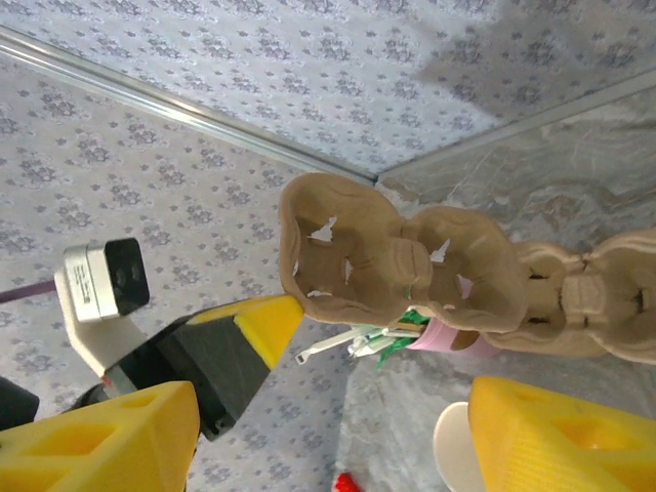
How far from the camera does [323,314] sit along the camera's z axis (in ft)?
0.777

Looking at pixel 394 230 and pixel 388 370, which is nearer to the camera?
pixel 394 230

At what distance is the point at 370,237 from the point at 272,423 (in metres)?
0.648

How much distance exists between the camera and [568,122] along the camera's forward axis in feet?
1.787

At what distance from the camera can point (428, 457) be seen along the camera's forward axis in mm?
614

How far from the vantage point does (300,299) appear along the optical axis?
23.5 centimetres

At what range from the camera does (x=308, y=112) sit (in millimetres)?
715

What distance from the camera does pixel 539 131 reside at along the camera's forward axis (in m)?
0.580

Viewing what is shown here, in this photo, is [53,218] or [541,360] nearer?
[541,360]

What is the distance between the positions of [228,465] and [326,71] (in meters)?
0.711

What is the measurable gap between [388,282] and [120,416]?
203 mm

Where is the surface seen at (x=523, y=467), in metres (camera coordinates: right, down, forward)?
(0.034, 0.039, 0.070)

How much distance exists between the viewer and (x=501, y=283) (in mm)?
285

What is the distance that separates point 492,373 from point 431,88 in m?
0.421

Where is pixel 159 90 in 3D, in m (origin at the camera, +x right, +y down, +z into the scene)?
(-0.303, -0.278, 0.708)

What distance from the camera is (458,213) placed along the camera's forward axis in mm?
289

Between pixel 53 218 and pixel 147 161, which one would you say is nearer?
pixel 53 218

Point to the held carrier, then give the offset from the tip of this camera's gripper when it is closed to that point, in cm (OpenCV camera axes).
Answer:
[359, 256], offset (2.0, -2.8, 18.3)
